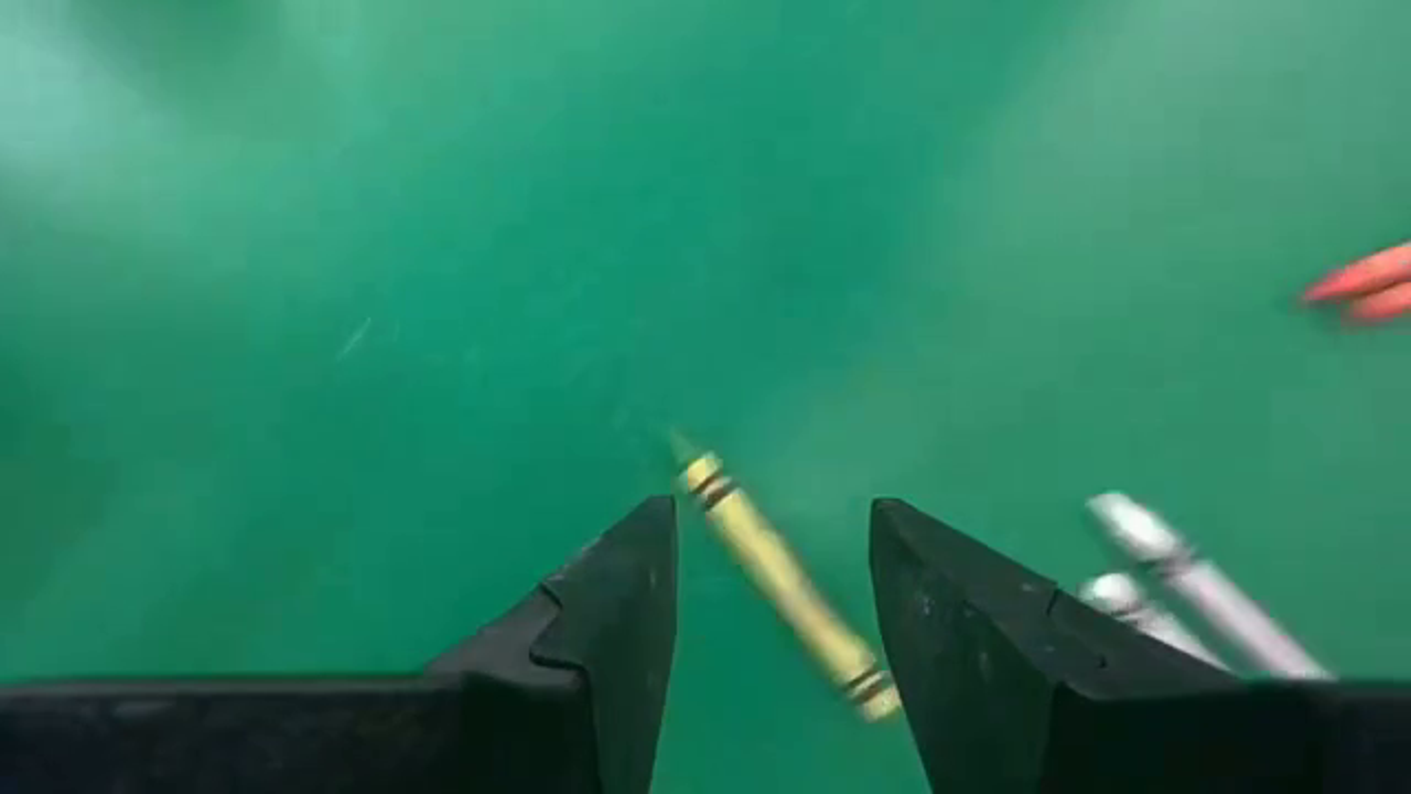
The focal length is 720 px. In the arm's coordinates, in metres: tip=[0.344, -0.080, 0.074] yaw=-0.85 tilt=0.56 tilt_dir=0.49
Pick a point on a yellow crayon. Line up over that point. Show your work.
Yellow crayon: at (752, 539)
Spot straight below the gripper: (710, 534)
Gap right in the image ≈ 0.011 m
Gap up in the image ≈ -0.001 m
Image right, in the arm's axes = (cos(yaw), sin(yaw)) = (cos(-0.85), sin(-0.85)) = (0.660, -0.751)
Image up, in the arm's axes = (-sin(yaw), cos(yaw)) = (0.751, 0.660)
Move = gap right * image right + gap up * image up = 0.011 * (0.660, -0.751) + (-0.001) * (0.751, 0.660) = (0.007, -0.009) m
New position = tip + move = (0.344, -0.080) + (0.007, -0.009) = (0.351, -0.089) m
Distance to move = sqrt(0.007^2 + (-0.009)^2) = 0.011 m
Lined up to begin with (within 0.02 m)? 0.011 < 0.02, so yes
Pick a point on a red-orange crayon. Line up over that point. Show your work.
Red-orange crayon: at (1339, 285)
Spot straight below the gripper: (710, 534)
Gap right in the image ≈ 0.189 m
Gap up in the image ≈ 0.074 m
Image right, in the arm's axes = (cos(yaw), sin(yaw)) = (cos(-0.85), sin(-0.85)) = (0.660, -0.751)
Image up, in the arm's axes = (-sin(yaw), cos(yaw)) = (0.751, 0.660)
Move = gap right * image right + gap up * image up = 0.189 * (0.660, -0.751) + 0.074 * (0.751, 0.660) = (0.180, -0.093) m
New position = tip + move = (0.344, -0.080) + (0.180, -0.093) = (0.524, -0.173) m
Distance to move = sqrt(0.180^2 + (-0.093)^2) = 0.203 m
Lined up to begin with (within 0.02 m)? 0.203 >= 0.02, so no
